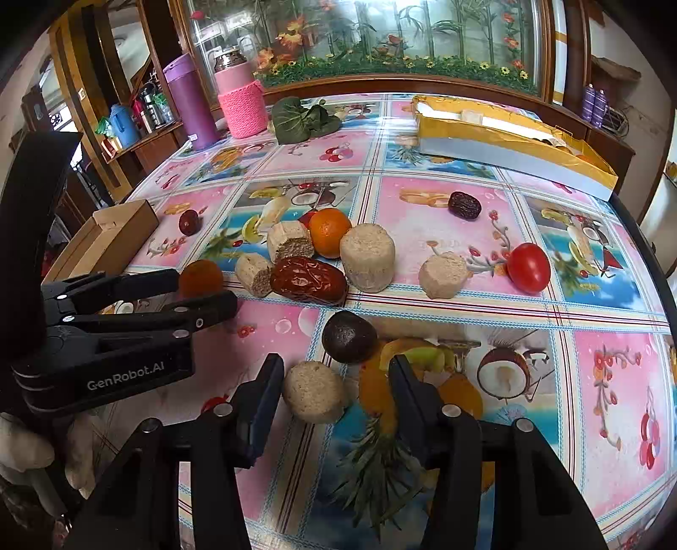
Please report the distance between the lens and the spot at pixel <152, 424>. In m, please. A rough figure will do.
0.06

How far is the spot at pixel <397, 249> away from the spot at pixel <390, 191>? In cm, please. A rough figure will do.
7

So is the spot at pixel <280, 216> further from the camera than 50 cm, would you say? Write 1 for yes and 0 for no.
0

